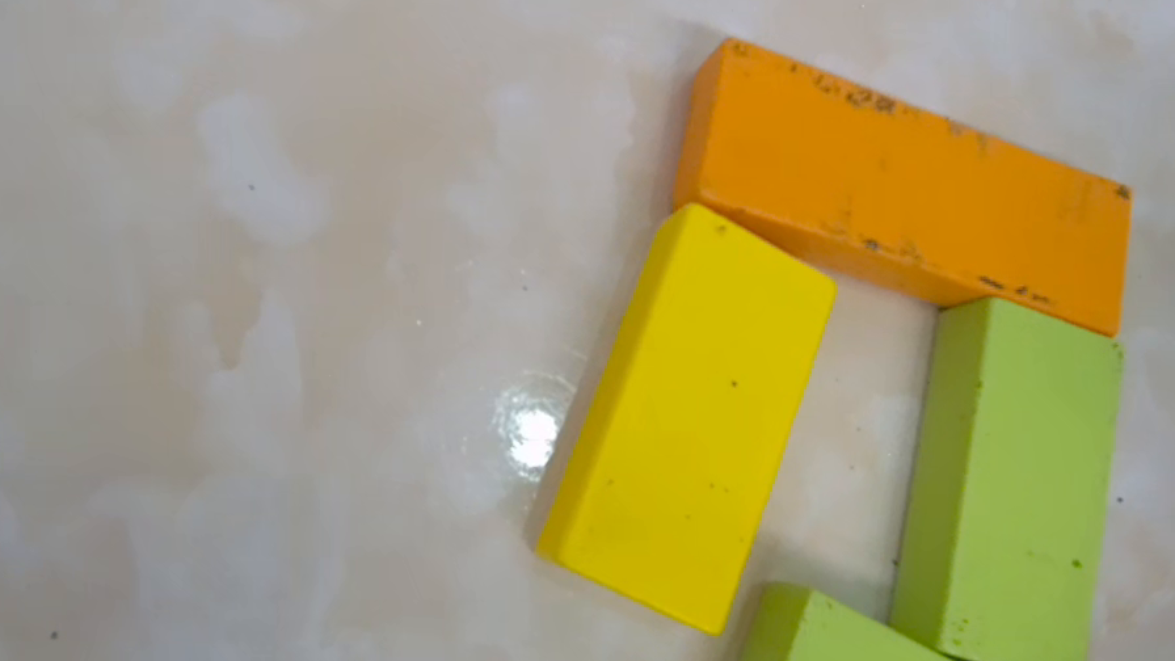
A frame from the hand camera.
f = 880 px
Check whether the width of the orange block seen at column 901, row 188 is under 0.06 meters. yes
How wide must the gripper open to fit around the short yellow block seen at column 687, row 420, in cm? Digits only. 3.2
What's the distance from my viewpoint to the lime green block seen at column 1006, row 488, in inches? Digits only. 6.0
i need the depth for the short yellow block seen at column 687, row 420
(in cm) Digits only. 14.1
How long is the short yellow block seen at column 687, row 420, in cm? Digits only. 6.0
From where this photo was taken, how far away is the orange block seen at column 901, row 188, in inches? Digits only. 6.1
